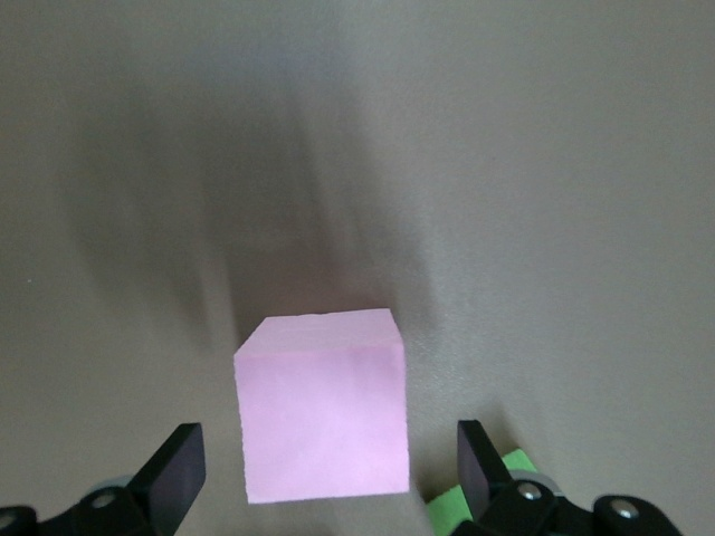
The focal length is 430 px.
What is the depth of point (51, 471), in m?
0.216
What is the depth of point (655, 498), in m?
0.232
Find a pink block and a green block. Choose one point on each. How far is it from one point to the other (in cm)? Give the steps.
Pink block: at (318, 376), depth ~ 15.2 cm
Green block: at (448, 510), depth ~ 21.8 cm
Gap in the image plane ~ 10.4 cm
Depth gap = 21.8 - 15.2 = 6.6 cm
Straight-line distance = sqrt(gap in the image plane**2 + depth gap**2) = sqrt(10.4**2 + 6.6**2) = 12.3 cm
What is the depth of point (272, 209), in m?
0.205
